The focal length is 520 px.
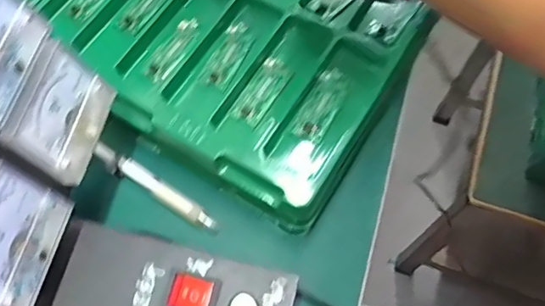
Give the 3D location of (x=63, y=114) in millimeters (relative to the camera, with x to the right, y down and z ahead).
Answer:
(-121, -22, 290)

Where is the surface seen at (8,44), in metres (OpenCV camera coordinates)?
(-0.132, -0.054, 0.248)

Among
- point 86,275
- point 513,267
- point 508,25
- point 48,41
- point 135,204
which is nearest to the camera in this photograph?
point 48,41

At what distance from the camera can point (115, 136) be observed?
38.7 centimetres

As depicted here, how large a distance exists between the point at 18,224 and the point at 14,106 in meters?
0.062

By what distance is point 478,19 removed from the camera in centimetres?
34.3

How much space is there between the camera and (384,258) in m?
1.098

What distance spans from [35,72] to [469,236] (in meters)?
0.747

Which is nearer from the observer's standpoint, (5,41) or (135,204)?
(5,41)

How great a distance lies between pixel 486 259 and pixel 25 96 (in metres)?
0.817

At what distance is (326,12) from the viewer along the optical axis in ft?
1.338

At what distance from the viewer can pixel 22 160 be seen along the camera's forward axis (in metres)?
0.267

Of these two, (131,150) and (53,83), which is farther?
(131,150)

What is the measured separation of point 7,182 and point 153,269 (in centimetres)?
9.7

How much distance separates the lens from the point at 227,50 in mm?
389

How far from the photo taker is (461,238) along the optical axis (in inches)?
34.15

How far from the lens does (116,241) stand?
31.2 cm

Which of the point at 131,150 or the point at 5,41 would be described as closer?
the point at 5,41

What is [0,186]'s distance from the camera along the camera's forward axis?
0.253 m

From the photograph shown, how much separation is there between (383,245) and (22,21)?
3.062 feet

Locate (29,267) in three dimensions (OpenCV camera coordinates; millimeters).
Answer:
(-127, 59, 265)

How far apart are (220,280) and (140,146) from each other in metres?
0.135

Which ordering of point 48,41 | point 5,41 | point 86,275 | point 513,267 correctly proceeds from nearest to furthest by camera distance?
point 5,41
point 48,41
point 86,275
point 513,267
